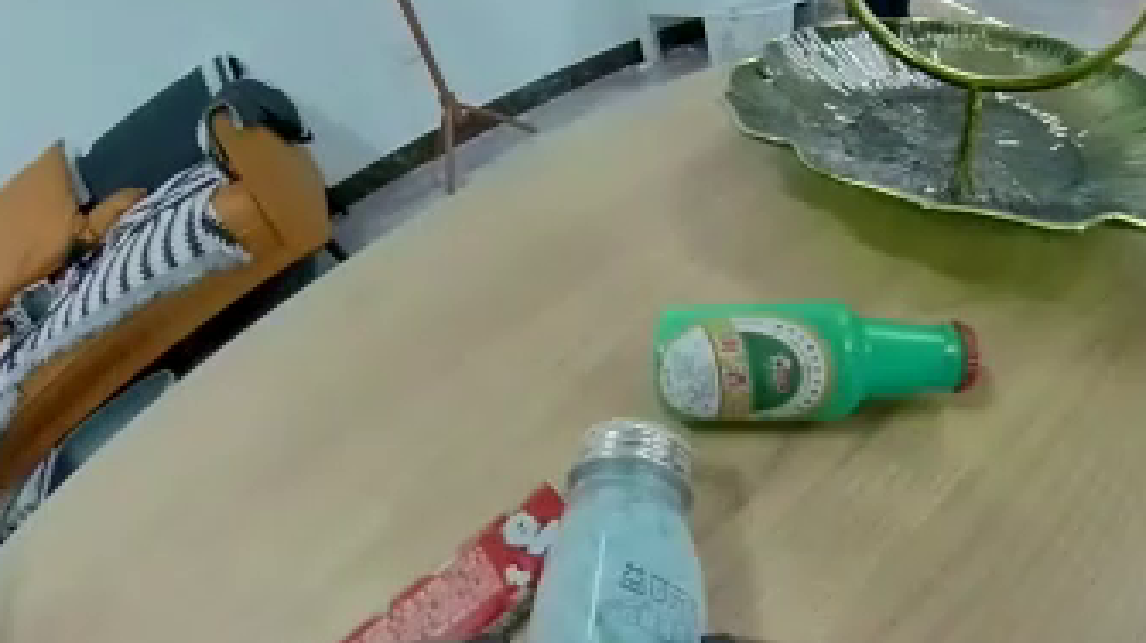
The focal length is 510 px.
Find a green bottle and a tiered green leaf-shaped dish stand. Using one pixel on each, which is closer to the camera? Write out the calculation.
Green bottle: at (802, 357), depth: about 13.4 cm
Tiered green leaf-shaped dish stand: at (990, 124), depth: about 21.5 cm
Comparison: 13.4 < 21.5
Closer: green bottle
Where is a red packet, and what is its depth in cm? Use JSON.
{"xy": [436, 596], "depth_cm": 13.8}
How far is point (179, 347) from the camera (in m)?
1.251
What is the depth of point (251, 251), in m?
1.034
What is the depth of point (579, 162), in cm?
31.5
